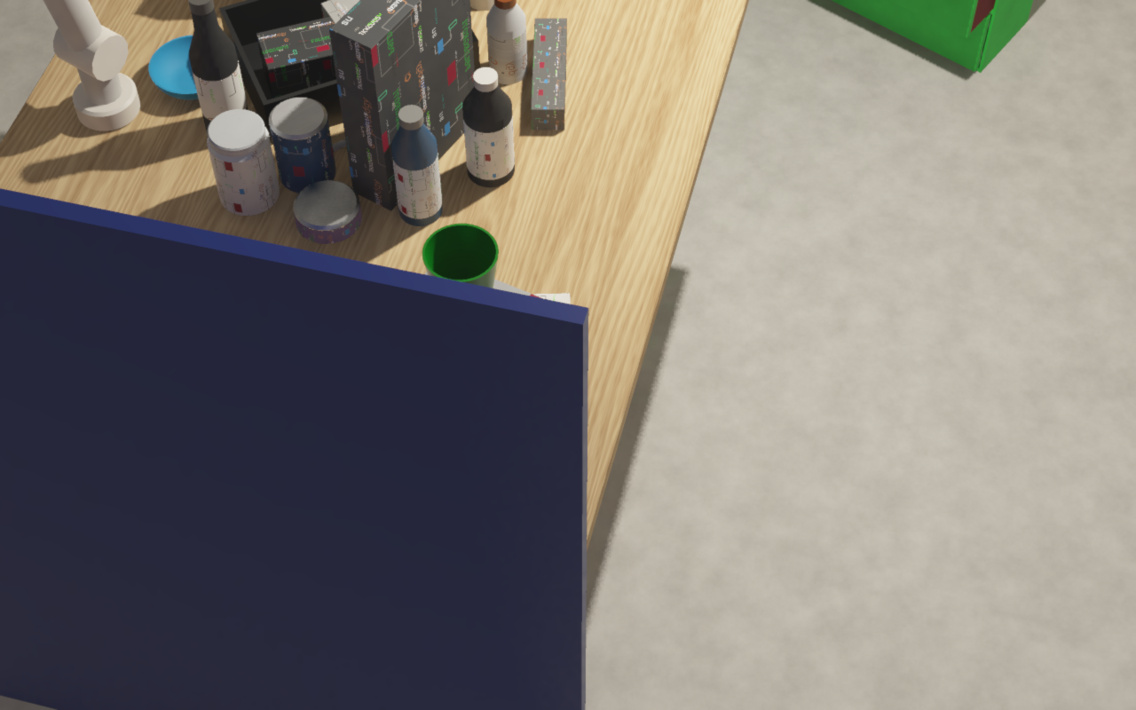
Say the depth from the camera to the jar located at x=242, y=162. Around 2.2 metres
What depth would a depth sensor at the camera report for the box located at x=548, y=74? Around 2.4 metres
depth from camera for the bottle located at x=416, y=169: Around 2.2 metres
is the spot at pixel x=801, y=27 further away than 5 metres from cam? No
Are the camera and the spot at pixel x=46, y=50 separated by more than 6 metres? No
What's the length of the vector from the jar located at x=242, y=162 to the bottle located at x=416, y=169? Around 0.2 metres
